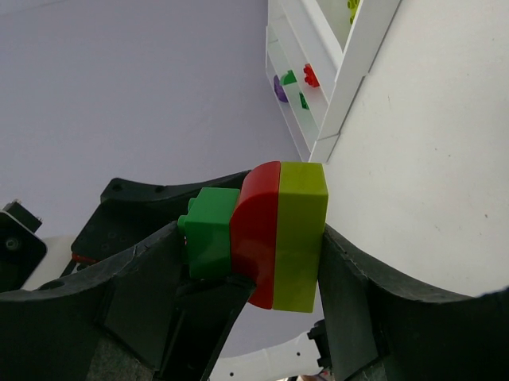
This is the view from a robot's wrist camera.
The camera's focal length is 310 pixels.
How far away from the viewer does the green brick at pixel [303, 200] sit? 4.7 inches.
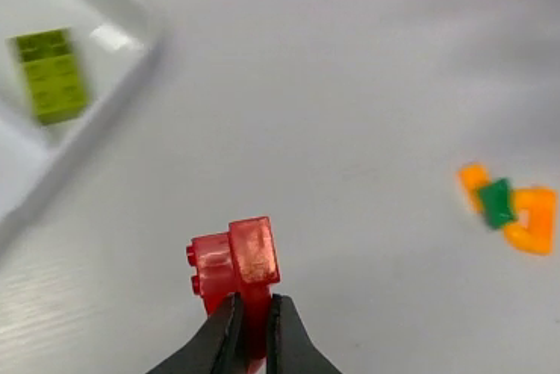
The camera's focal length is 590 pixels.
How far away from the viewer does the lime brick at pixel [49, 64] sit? 13.1 inches.
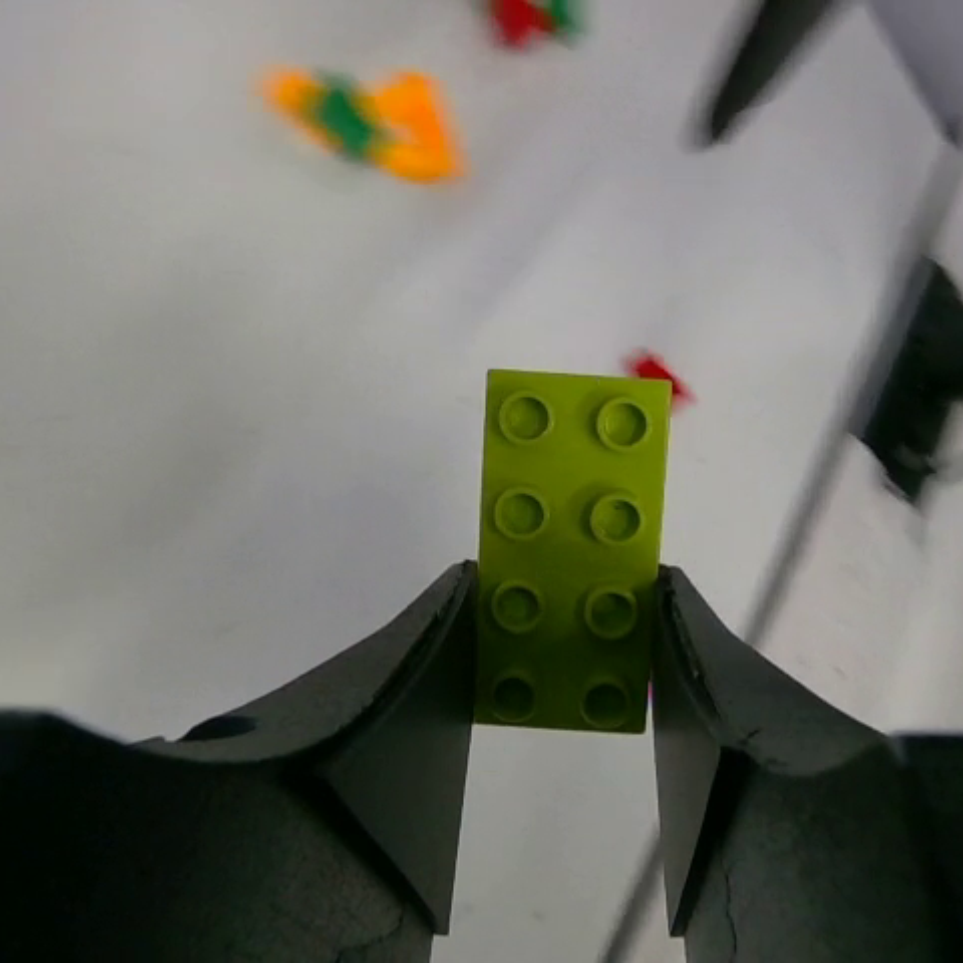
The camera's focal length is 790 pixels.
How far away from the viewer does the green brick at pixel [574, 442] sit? 5.2 inches.
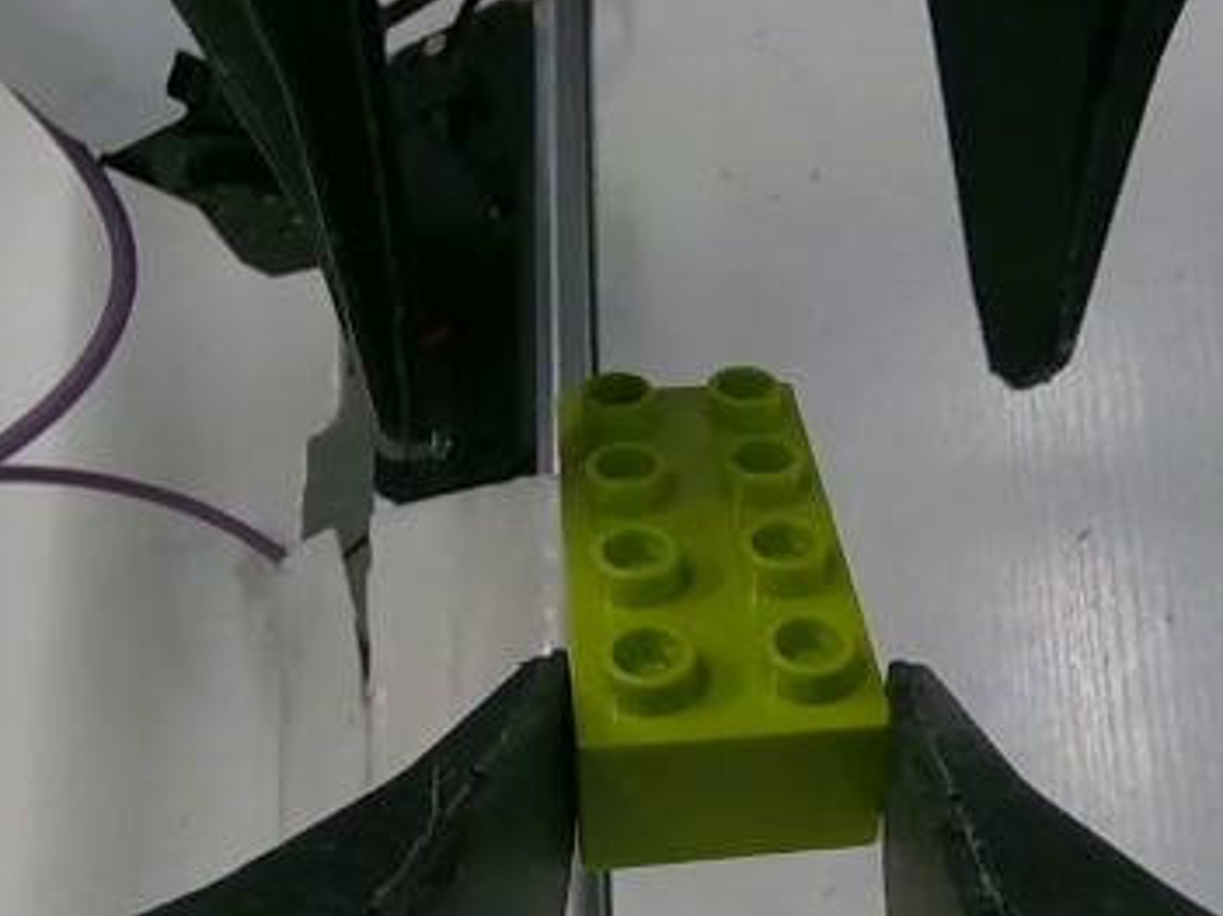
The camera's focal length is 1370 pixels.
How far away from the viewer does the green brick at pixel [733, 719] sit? 5.2 inches.
